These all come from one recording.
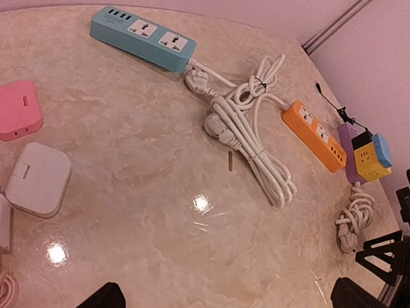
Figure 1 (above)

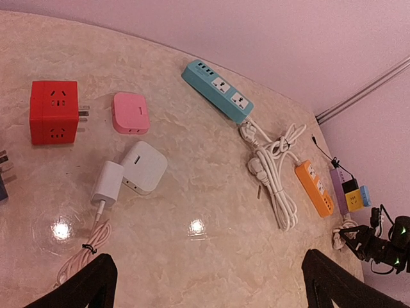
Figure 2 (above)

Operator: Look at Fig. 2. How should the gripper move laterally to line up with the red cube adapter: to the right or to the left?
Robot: left
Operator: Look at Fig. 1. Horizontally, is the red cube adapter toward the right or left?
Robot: left
